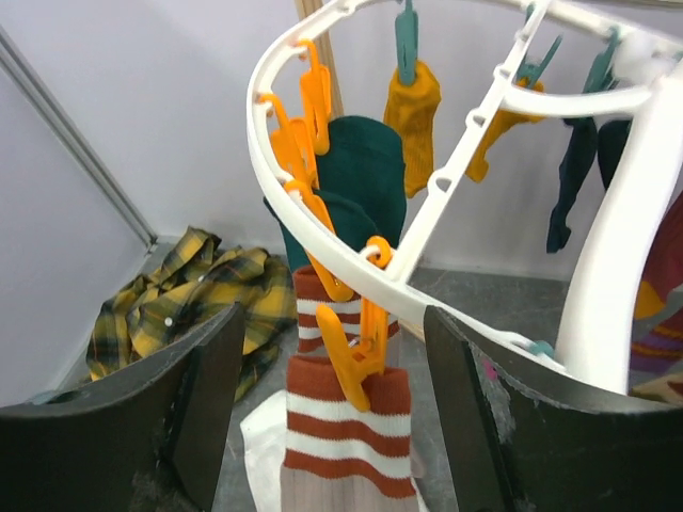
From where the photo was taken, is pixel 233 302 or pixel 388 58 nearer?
pixel 388 58

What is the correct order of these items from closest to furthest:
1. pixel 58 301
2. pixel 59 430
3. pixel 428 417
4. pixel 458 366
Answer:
pixel 59 430, pixel 458 366, pixel 428 417, pixel 58 301

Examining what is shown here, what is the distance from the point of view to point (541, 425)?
0.213 ft

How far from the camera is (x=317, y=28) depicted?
269 millimetres

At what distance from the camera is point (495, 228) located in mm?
723

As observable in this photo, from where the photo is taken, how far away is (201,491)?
0.10 meters

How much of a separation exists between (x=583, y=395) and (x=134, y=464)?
0.08 m

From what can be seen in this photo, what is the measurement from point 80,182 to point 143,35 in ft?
1.28

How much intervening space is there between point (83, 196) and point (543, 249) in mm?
925

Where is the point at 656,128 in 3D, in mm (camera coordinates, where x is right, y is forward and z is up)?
(163, 212, 66)

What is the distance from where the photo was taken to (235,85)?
2.152ft

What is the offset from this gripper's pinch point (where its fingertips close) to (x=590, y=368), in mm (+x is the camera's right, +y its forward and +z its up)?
(97, 8, -22)

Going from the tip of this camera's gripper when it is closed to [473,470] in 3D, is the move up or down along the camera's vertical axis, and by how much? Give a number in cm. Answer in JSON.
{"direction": "down", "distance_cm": 3.0}

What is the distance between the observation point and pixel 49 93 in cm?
77.1

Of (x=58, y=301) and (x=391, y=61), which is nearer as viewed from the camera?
(x=391, y=61)

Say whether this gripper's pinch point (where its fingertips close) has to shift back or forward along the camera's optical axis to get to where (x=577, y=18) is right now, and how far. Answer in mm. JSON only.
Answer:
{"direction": "forward", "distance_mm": 136}

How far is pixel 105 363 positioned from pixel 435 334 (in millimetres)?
733

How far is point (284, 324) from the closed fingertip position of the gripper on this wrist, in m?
0.63

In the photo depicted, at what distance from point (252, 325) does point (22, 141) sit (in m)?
0.54

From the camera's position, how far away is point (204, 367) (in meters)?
0.10

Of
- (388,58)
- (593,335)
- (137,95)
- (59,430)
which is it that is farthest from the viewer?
(137,95)

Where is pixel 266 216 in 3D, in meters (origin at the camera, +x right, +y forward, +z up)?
(-0.155, 0.884, 0.086)

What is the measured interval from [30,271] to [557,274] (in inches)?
39.00

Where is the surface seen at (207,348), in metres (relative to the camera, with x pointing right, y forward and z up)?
(-0.034, 0.107, -0.024)

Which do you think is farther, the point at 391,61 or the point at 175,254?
the point at 175,254

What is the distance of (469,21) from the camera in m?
0.49

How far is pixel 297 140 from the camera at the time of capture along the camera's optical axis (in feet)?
0.85
